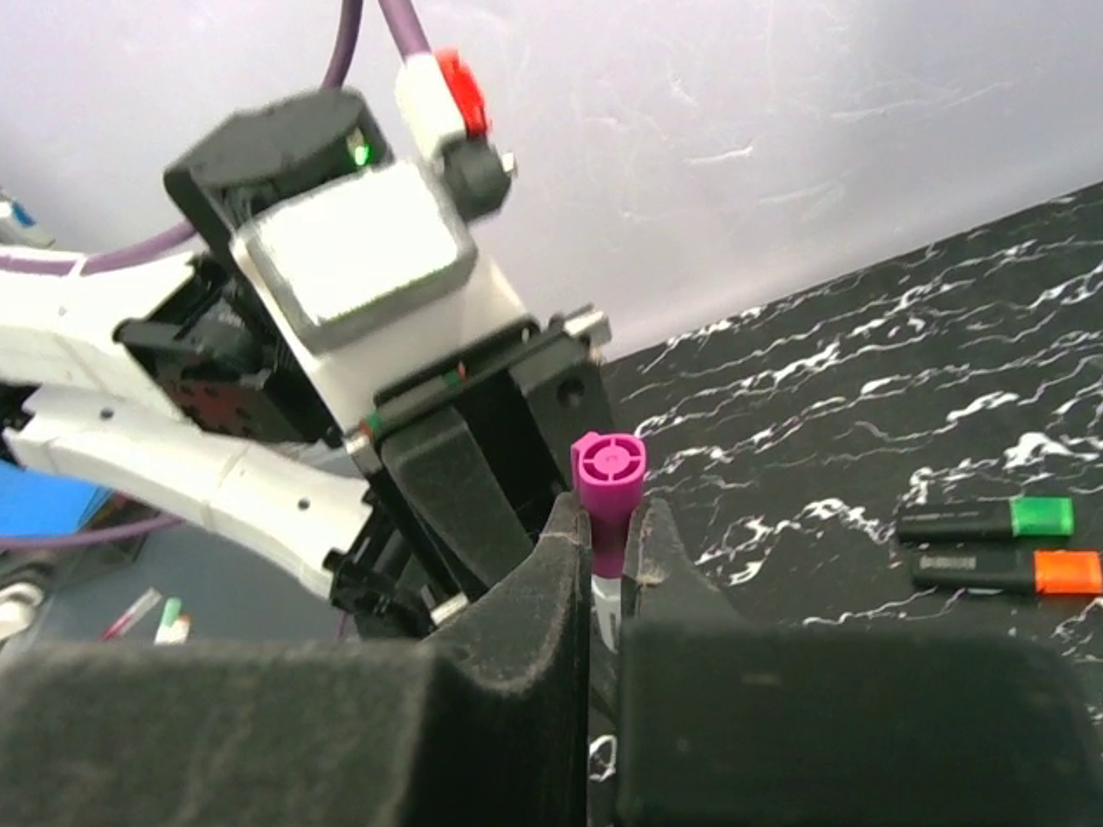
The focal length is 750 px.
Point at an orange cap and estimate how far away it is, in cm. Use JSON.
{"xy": [1069, 571], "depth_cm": 44.7}
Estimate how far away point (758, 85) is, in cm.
61.5
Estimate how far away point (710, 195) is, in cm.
67.2
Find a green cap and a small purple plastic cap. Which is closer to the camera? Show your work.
Green cap: at (1043, 519), depth ~ 47.2 cm
Small purple plastic cap: at (609, 455), depth ~ 12.8 cm
Depths: 12.8 < 47.2
Closer to the camera: small purple plastic cap
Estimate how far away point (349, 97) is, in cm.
22.3
